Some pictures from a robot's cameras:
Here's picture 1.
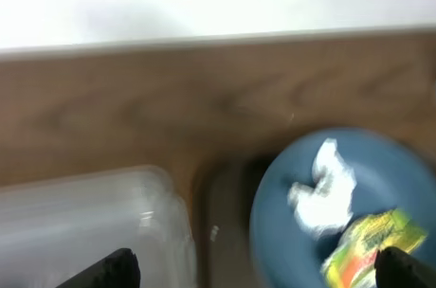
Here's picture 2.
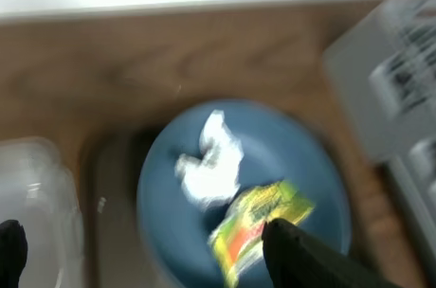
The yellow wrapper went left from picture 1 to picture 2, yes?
yes
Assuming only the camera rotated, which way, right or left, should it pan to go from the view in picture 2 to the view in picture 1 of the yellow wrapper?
left
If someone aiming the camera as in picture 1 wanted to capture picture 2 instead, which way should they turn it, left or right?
right
